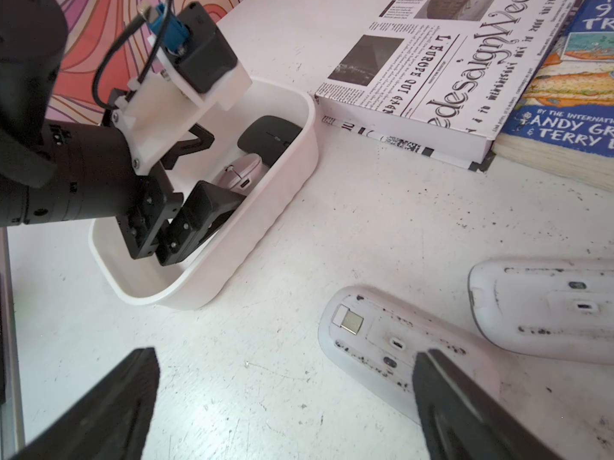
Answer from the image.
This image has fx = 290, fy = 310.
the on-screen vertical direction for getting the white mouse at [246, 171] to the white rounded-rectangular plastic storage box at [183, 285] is down
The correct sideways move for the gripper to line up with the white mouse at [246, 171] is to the left.
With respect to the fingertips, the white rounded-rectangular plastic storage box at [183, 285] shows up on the left side of the frame.
